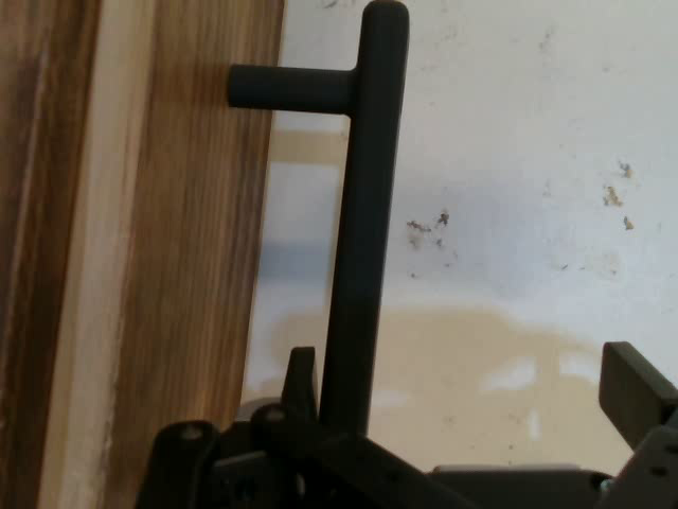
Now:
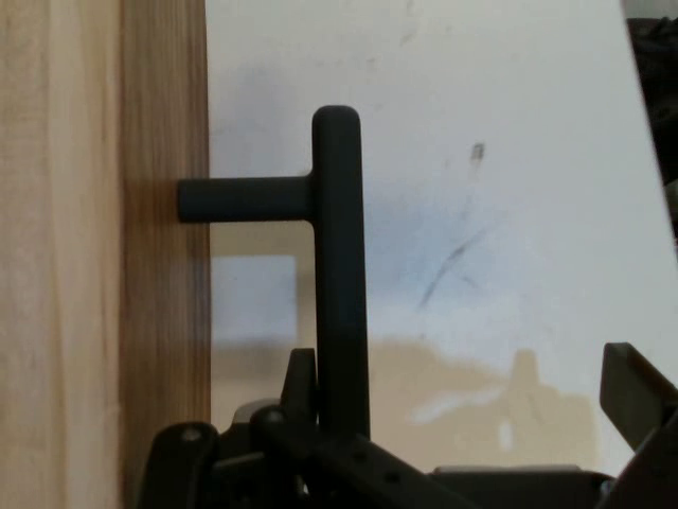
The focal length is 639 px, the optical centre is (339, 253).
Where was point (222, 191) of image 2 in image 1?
moved
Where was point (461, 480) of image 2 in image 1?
on the gripper
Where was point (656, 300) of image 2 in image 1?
out of view
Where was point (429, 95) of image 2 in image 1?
out of view
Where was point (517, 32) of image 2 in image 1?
out of view
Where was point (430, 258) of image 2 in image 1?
out of view
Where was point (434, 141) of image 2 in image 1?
out of view
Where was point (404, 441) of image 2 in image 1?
out of view
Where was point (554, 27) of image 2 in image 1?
out of view
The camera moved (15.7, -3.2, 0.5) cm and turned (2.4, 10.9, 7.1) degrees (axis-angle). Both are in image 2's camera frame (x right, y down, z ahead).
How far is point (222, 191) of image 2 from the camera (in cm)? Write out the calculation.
In image 1: it moved, so can't triangulate
Depth ≈ 17.8 cm
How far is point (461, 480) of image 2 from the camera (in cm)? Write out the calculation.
In image 1: it moves with the camera, so can't triangulate
Depth ≈ 11.0 cm
